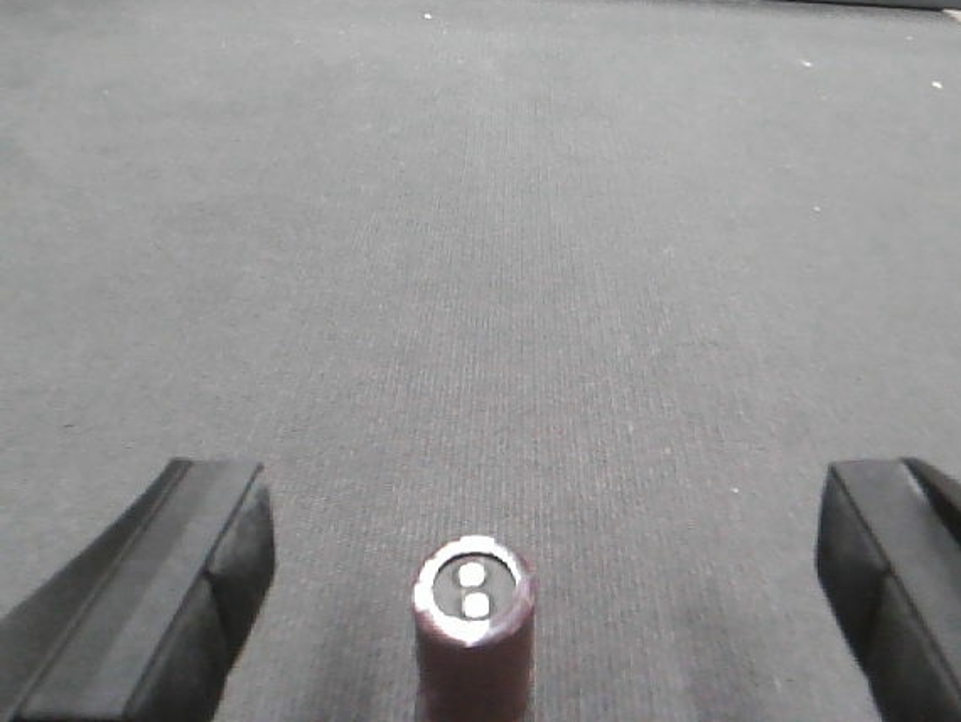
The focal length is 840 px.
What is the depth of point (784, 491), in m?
0.29
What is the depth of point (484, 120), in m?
0.53
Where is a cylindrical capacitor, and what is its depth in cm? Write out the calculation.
Pixel: (474, 591)
Endpoints: (417, 629), (531, 629)
Apparent size = 531 - 417 = 114 px
Real size: about 2.0 cm
Distance from the camera = focal length * real size / apparent size = 840 * 2.0 / 114 = 14.7 cm
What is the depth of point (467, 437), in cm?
30.0
